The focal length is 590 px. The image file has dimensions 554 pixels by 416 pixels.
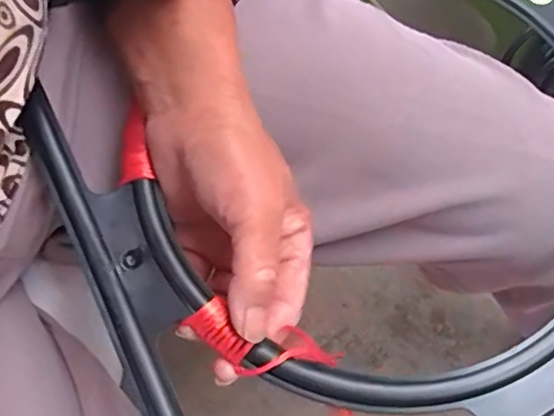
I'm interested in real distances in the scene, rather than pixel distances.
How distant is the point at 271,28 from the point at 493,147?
139 mm

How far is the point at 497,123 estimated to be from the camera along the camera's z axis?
30.1cm

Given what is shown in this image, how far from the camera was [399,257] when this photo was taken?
1.101 feet

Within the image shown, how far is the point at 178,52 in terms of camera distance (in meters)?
0.28

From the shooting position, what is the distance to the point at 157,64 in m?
0.29

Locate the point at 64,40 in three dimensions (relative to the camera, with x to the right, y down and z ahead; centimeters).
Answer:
(-11.3, -9.2, 33.1)

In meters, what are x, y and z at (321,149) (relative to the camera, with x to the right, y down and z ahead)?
(0.026, -0.033, 0.320)

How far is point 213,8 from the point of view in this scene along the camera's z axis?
29.1 cm

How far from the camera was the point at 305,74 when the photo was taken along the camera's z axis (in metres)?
0.32

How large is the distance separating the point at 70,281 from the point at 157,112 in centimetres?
20.2

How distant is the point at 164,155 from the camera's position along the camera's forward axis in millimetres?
292

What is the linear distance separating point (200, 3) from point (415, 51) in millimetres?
119

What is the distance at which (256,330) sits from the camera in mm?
268

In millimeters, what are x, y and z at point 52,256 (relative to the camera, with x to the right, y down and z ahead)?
(-143, 30, 409)

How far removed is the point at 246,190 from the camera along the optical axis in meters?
0.26
